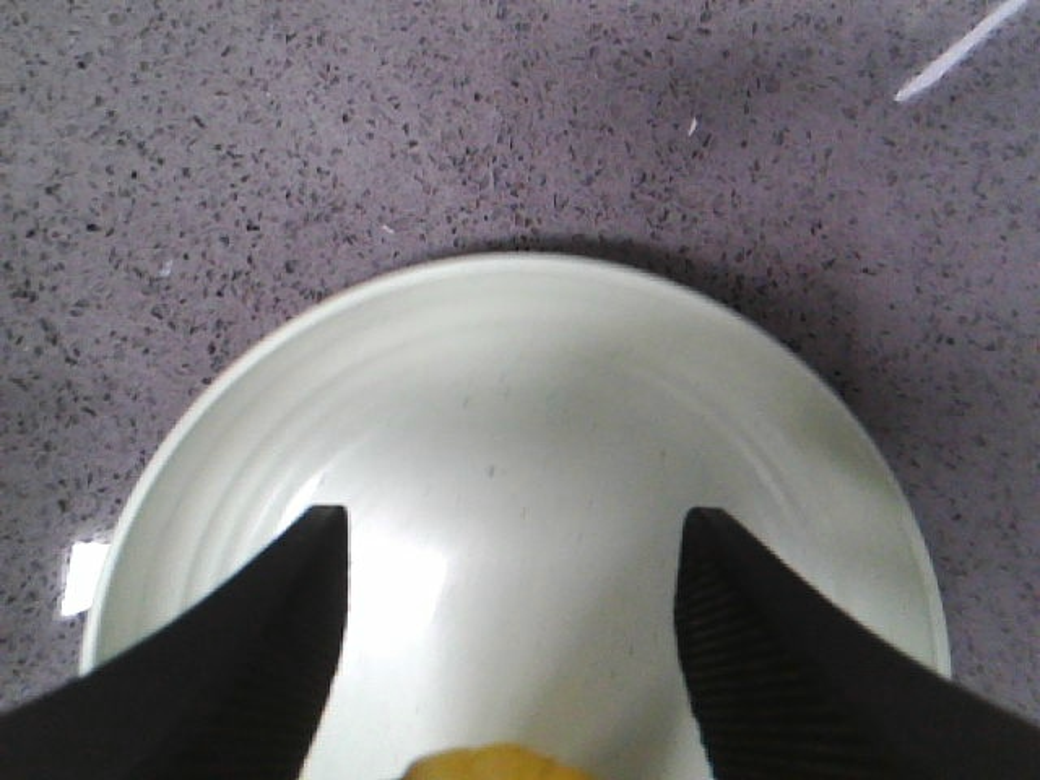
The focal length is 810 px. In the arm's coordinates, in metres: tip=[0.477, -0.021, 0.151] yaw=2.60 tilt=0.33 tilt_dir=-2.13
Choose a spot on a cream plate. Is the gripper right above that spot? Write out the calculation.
Cream plate: at (517, 421)
Where the gripper would land: (511, 469)
Offset right in the image ~ 0.001 m
Offset up in the image ~ 0.012 m
Image right, in the arm's axes = (cos(yaw), sin(yaw)) = (cos(2.60), sin(2.60)) = (-0.857, 0.516)
Image up, in the arm's axes = (-sin(yaw), cos(yaw)) = (-0.516, -0.857)
Move = offset right * image right + offset up * image up = 0.001 * (-0.857, 0.516) + 0.012 * (-0.516, -0.857) = (-0.007, -0.010) m
Target = tip + move = (0.477, -0.021) + (-0.007, -0.010) = (0.470, -0.031) m
Distance to move = sqrt((-0.007)**2 + (-0.010)**2) = 0.012 m
Lined up (within 0.02 m)? 0.012 < 0.02, so yes
